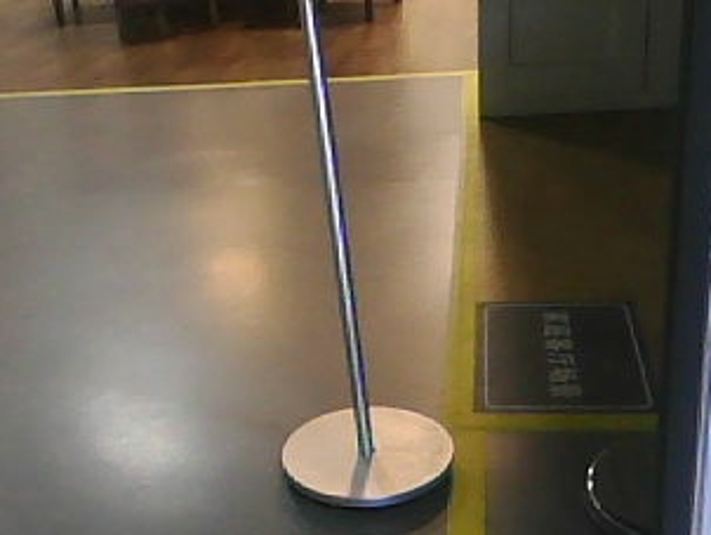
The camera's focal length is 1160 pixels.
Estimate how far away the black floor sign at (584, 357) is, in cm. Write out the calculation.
True size ≈ 27.3 cm
Opposite edges: (481, 357), (641, 357)
Size in the image = 641 − 481 = 160 px
Depth = focal length × true size / size in the image = 1160 × 27.3 / 160 = 197.9 cm
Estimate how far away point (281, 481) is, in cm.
178.1
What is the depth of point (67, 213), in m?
3.030
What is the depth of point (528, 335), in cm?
213.1
